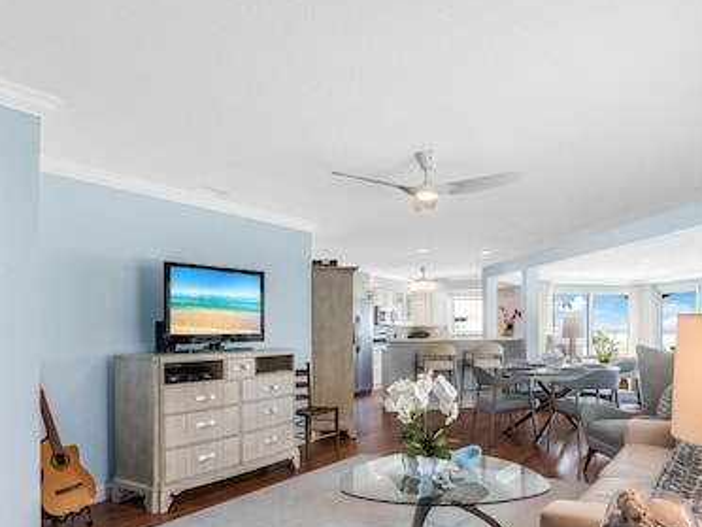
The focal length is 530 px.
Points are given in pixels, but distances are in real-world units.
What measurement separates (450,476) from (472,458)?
234mm

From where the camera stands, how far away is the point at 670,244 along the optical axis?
21.5 ft

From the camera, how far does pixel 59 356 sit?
3.73 meters

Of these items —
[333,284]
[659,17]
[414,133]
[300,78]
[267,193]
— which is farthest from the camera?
[333,284]

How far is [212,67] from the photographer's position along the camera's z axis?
7.72ft

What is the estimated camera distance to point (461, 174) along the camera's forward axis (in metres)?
3.71

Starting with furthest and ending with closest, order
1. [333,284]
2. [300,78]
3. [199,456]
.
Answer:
1. [333,284]
2. [199,456]
3. [300,78]

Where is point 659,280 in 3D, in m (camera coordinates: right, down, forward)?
(6.77, 0.38, 10.98)

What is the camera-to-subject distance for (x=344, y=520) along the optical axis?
314cm

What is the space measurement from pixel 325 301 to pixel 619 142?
3469 millimetres

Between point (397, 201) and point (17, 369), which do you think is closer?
point (17, 369)

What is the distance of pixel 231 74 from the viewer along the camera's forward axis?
2412 millimetres

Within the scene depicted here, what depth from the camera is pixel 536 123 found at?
9.21ft

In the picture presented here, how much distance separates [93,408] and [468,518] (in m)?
2.69

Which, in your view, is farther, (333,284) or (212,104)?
(333,284)

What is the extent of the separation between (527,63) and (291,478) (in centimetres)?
339

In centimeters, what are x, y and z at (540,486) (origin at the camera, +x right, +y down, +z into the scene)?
(99, 116, 256)

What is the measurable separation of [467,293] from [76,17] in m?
11.2

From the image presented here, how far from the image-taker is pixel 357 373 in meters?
9.54

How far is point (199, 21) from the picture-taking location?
2.03 metres

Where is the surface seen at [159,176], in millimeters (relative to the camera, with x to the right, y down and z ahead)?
(-1331, -588, 4047)

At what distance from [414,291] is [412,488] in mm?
10020
